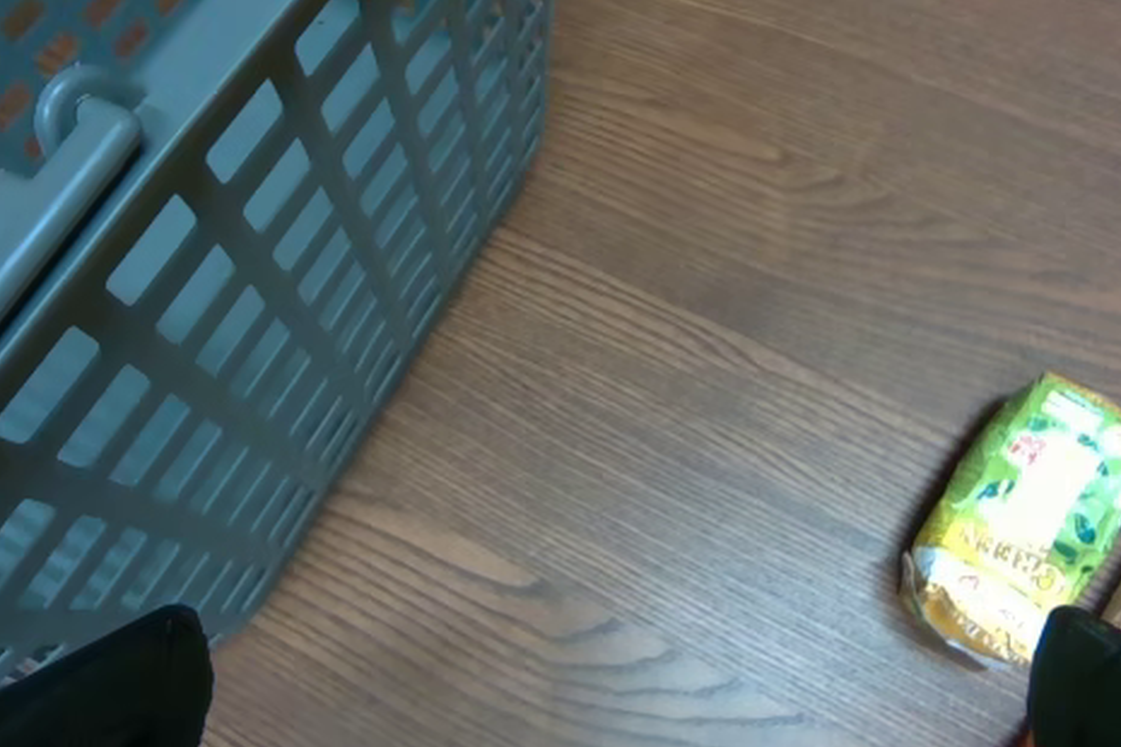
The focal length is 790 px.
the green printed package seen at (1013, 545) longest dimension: 13.6 centimetres
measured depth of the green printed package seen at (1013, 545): 34.9 centimetres
